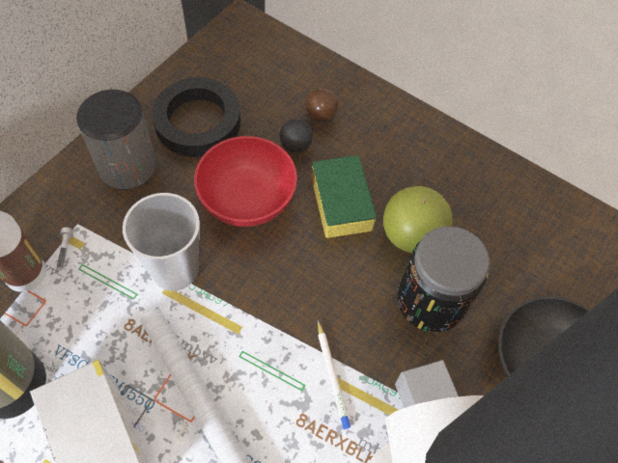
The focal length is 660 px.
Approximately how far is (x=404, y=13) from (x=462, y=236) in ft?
5.356

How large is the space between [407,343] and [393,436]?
22.2cm

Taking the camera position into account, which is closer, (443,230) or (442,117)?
(443,230)

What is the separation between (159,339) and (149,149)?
23.7 cm

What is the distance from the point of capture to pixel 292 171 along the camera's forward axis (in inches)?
31.37

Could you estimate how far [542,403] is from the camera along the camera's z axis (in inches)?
11.93

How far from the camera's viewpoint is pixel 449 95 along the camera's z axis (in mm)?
1975

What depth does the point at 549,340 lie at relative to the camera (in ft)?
2.432

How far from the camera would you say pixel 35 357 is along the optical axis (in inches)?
26.80

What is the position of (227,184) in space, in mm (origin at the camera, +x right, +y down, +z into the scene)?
(-103, -59, 824)

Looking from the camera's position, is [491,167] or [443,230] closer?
[443,230]

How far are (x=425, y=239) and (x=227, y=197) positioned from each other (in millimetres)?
267

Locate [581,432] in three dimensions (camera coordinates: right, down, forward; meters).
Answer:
(0.114, 0.084, 0.279)

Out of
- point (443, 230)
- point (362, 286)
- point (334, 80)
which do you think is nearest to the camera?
point (443, 230)

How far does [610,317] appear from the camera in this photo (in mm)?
255

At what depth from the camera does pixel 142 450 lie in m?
0.657

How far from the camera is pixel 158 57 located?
1151mm
